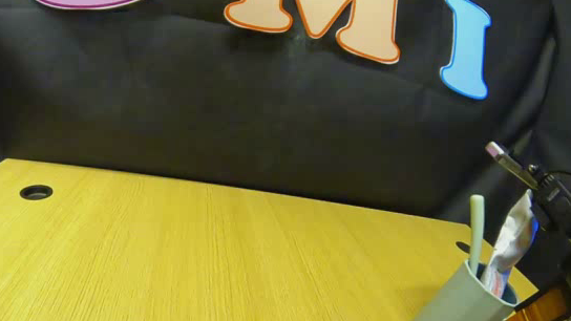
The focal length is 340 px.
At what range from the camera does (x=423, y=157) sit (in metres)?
0.740

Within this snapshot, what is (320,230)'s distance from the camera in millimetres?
568

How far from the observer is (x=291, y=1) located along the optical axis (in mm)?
511

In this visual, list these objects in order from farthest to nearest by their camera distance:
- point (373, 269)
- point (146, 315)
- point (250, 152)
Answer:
point (250, 152) > point (373, 269) > point (146, 315)

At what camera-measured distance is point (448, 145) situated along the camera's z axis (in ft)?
2.460

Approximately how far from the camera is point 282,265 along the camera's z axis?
1.409 ft

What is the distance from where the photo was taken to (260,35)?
521mm

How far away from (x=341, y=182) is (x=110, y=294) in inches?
20.41

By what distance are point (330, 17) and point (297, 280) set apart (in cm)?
48.2

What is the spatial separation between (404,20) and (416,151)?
0.322m

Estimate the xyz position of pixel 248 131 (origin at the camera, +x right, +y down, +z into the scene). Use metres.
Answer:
(-0.064, -0.058, 0.588)

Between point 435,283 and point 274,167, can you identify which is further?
point 274,167

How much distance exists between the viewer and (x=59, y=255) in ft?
1.031

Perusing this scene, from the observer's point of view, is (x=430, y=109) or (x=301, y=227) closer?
(x=301, y=227)

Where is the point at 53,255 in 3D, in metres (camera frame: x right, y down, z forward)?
(-0.271, 0.120, 0.310)

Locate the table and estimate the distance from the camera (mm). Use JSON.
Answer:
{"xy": [171, 277], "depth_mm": 347}

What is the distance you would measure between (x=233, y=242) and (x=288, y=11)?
1.413 ft

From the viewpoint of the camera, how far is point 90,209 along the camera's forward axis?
428 mm
